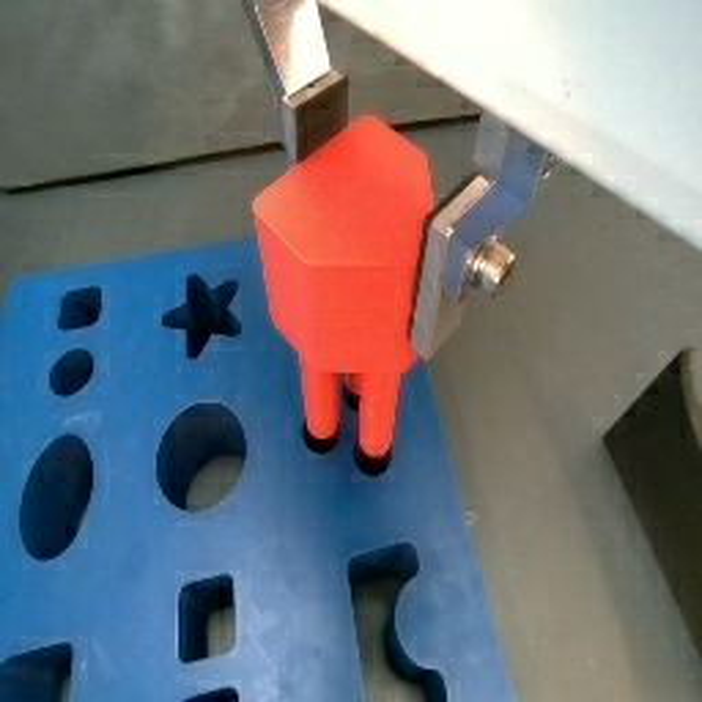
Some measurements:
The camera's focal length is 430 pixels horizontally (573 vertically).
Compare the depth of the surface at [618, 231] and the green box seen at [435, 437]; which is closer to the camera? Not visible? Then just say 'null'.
null
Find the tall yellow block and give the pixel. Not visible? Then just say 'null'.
null
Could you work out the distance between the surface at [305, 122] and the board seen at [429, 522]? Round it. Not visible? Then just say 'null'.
Roughly 14 centimetres.
